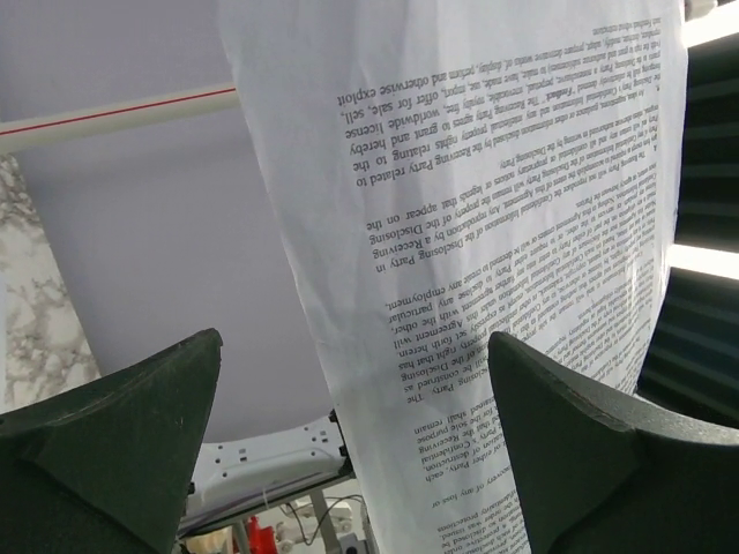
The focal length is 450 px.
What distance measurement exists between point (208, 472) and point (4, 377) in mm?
244

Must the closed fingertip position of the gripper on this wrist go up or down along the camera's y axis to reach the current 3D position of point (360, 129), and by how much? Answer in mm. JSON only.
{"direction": "up", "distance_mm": 60}

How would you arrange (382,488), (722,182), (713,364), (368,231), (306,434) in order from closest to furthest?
1. (368,231)
2. (382,488)
3. (306,434)
4. (722,182)
5. (713,364)

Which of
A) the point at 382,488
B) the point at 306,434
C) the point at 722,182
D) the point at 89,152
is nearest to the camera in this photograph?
the point at 382,488

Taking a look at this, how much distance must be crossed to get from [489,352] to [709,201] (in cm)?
236.4

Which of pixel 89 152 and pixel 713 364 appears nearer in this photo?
pixel 89 152

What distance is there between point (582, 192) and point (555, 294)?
41 millimetres

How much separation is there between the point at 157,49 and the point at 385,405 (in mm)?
766

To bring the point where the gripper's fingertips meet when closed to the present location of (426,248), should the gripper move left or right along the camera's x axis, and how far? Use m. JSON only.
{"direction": "right", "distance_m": 0.023}

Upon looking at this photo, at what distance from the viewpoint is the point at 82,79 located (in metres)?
0.679

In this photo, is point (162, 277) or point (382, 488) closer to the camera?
point (382, 488)

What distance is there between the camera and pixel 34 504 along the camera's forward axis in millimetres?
67

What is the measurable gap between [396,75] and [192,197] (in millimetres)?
710

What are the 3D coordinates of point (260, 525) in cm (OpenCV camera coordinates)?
(-37.1, 79.7, 147.2)

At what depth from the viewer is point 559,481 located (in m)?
0.092

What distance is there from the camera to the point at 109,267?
73.8 centimetres

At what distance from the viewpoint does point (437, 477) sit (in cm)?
15.7

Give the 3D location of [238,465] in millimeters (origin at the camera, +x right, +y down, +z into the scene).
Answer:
(-161, 219, 537)

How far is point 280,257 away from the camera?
0.814m

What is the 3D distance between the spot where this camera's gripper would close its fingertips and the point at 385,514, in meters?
0.063

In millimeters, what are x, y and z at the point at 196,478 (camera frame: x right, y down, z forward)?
(-202, 225, 515)

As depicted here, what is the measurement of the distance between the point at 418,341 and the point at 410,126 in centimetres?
6.4

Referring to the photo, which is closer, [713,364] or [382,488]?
[382,488]

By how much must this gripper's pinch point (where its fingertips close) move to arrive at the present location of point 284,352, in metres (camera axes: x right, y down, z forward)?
(-0.160, 0.113, 0.704)

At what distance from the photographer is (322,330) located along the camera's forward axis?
0.436 feet

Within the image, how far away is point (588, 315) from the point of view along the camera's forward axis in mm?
192

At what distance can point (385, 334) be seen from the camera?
137 millimetres
